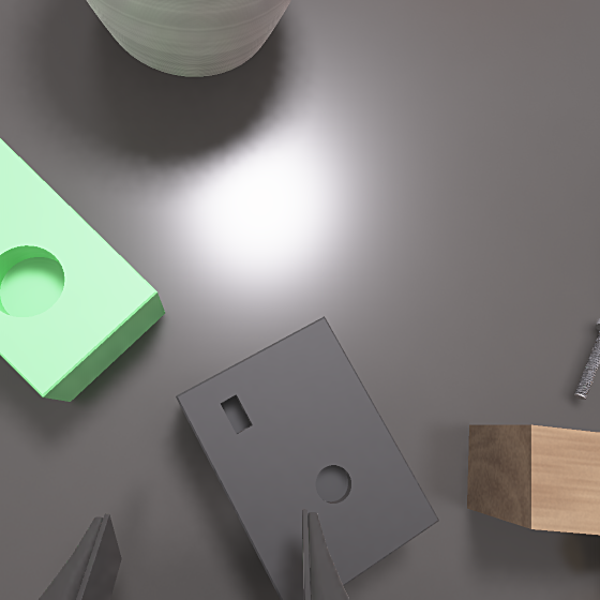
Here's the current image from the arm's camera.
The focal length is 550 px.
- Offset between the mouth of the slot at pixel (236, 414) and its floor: 0.6 cm
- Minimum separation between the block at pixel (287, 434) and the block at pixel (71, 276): 2.3 cm
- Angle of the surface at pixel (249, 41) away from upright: 14 deg
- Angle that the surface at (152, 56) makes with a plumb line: 16 deg
